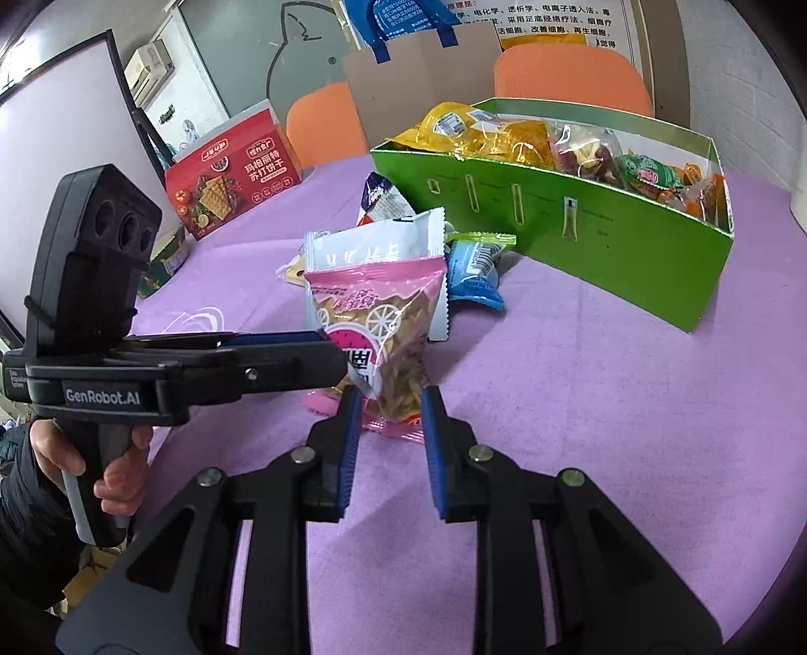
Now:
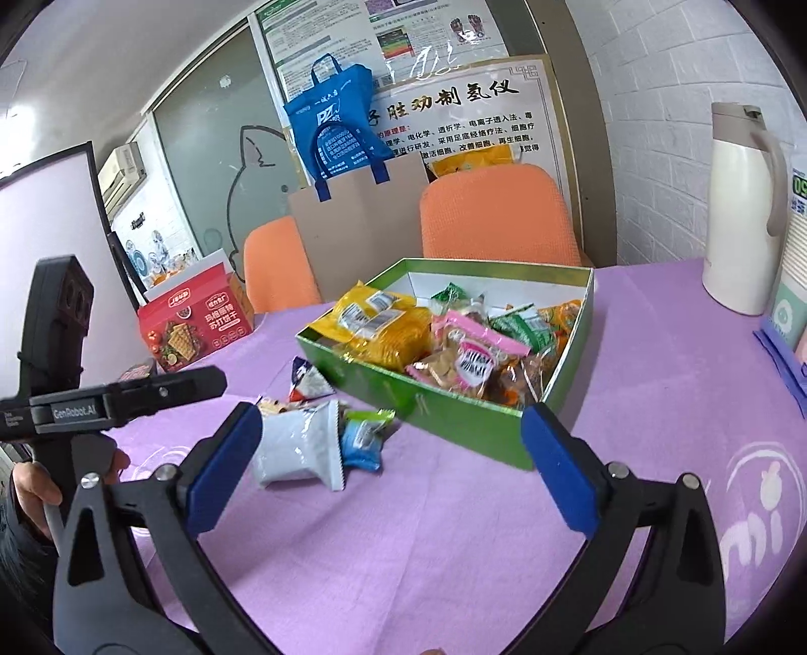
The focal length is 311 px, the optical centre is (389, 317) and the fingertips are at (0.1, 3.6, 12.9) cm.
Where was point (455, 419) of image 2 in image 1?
[619, 243]
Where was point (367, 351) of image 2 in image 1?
[488, 148]
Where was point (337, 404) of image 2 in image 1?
[441, 214]
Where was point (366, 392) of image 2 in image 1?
[471, 213]
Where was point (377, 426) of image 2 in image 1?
[496, 250]
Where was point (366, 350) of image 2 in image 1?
[485, 148]
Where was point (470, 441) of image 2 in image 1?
[621, 283]
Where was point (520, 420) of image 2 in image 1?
[731, 242]
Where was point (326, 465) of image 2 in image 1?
[428, 294]
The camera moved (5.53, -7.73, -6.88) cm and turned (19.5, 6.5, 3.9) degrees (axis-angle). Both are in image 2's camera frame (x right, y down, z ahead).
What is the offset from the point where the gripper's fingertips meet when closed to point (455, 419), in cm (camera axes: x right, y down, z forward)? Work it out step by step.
Match in image 1: (619, 243)
Lens distortion: too large to triangulate
Depth by eye ≈ 21.8 cm
Right of the camera ≈ 4.9 cm
Down from the camera ≈ 7.6 cm
From the fingertips = (right, down, depth) - fingertips = (4.9, 7.6, 21.8) - (0.1, 3.6, 12.9) = (4.8, 4.0, 8.9) cm
Is that point where the fingertips would close? no
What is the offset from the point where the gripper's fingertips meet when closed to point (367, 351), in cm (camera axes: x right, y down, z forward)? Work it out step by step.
Match in image 1: (488, 148)
Lens distortion: too large to triangulate
Depth by eye ≈ 26.8 cm
Right of the camera = (x - centre x) * depth / focal length = (367 - 389) * 26.8 / 311 = -1.9 cm
Down from the camera = (y - centre y) * depth / focal length = (351 - 317) * 26.8 / 311 = 2.9 cm
From the fingertips = (right, down, depth) - fingertips = (-1.9, 2.9, 26.8) - (0.1, 3.6, 12.9) = (-2.0, -0.7, 13.9) cm
Is that point where the fingertips would close? no
